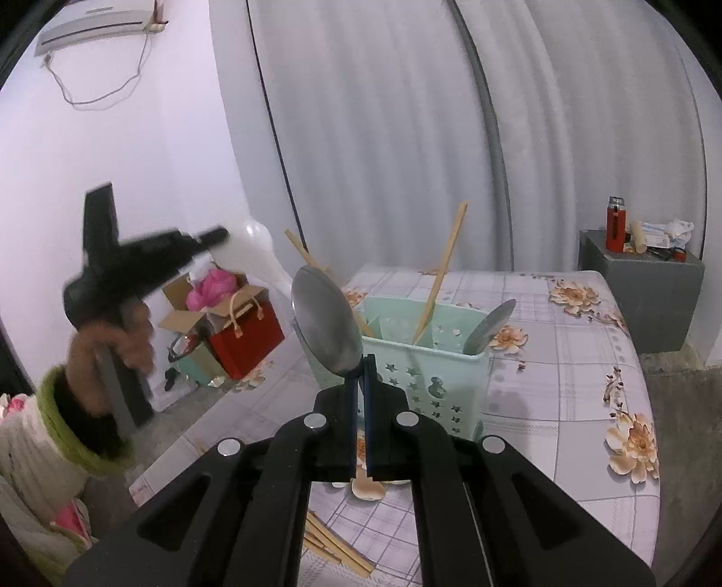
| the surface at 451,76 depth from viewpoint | 74.1 centimetres |
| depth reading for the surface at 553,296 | 43.9 centimetres |
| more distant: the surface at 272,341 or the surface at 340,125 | the surface at 272,341 |
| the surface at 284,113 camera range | 109.7 centimetres |
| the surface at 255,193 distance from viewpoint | 112.8 centimetres |
